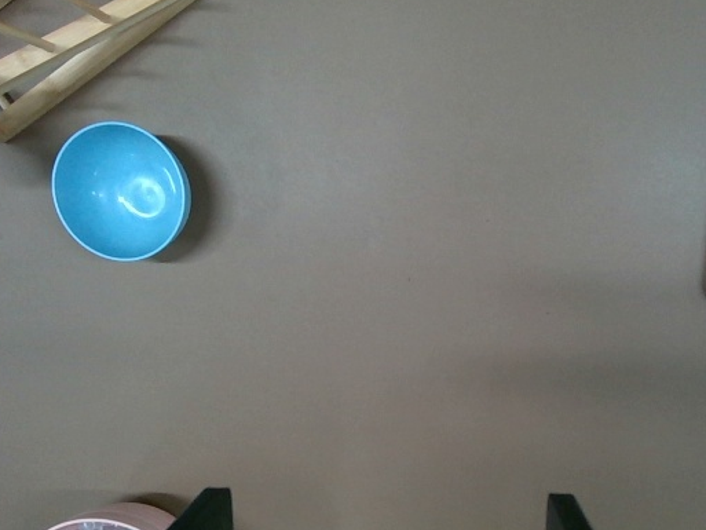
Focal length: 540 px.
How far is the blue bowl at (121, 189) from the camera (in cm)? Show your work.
True size ~ 13.3 cm
Edge pixels: (73, 237), (165, 145)
Size in pixels = sqrt((165 - 73)**2 + (237 - 145)**2) = 130 px
Depth = focal length * true size / size in pixels = 540 * 13.3 / 130 = 55.2 cm
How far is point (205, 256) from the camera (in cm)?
58.7
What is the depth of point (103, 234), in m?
0.550
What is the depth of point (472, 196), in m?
0.571
